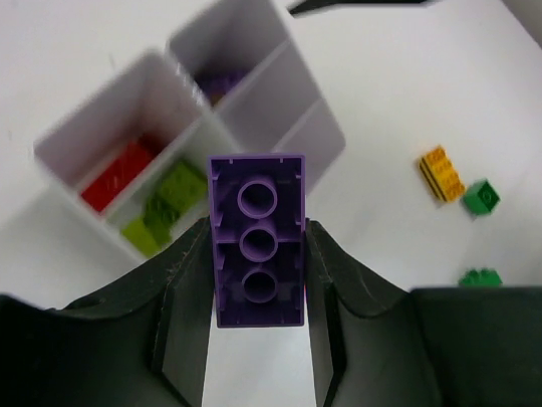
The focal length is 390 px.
Looking at a see-through print of this image from behind, is the red lego at (134,158) to the left or right of the purple lego at (257,191)?
Options: left | right
right

When the red lego at (134,158) is spotted before the green lego at (480,198) during a straight side-to-side glance across the photo, toward which side, right or left, is the glance moving?
Options: right | left
right

In a horizontally flipped copy of this image, which side of the purple lego at (257,191) would the green lego at (480,198) be on, left or right?
Options: right | left
left

Suppose a sound pulse were emitted from the camera. Which would it hit sooner, the red lego at (134,158) or the green lego at (480,198)?
Options: the green lego | the red lego
the red lego

